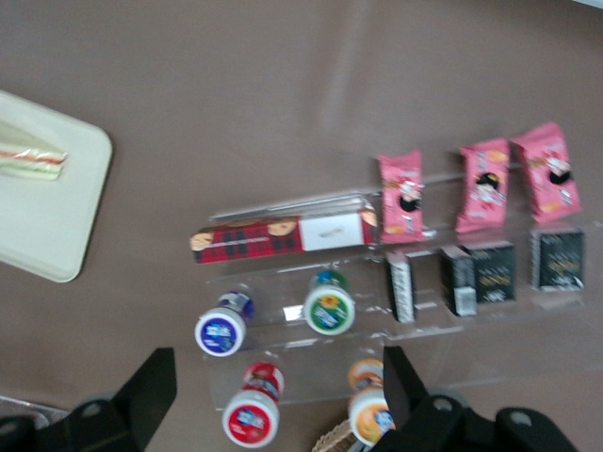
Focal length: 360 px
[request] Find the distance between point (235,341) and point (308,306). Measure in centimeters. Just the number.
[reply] 9.7
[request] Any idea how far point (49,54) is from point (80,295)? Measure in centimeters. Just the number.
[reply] 39.0
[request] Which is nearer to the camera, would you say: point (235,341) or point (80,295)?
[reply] point (235,341)
